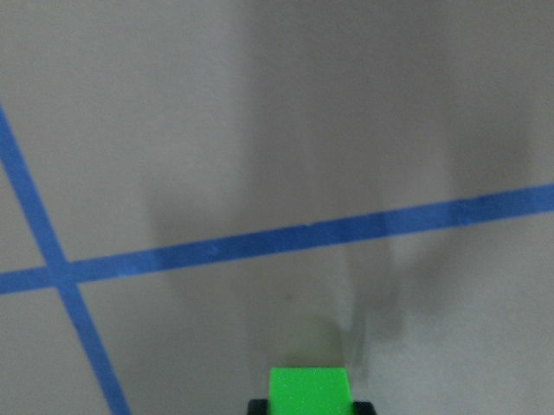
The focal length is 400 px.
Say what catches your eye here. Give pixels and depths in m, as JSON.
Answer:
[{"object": "green brick", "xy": [310, 389], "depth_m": 0.155}]

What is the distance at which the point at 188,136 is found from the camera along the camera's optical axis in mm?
149

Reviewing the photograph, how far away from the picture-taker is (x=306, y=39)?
0.441 feet

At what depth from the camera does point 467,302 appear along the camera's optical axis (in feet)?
0.52

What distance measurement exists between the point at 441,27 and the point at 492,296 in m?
0.10

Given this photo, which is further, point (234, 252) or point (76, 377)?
point (76, 377)

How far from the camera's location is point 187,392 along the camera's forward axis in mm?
187

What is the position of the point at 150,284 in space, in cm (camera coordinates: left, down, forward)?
(5.4, 3.3, 17.0)

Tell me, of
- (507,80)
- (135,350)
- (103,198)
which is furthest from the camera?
(135,350)

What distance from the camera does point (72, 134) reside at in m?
0.15

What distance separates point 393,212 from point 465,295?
0.04 metres

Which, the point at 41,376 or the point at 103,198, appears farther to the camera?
the point at 41,376

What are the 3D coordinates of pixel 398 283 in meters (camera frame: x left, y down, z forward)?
(-0.047, 0.030, 0.157)

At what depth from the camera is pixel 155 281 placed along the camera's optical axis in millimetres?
169

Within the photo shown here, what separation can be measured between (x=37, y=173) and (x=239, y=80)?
90 millimetres

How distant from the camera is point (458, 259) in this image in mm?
152

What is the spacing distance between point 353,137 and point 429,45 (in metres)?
0.04

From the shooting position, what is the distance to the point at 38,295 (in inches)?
6.97
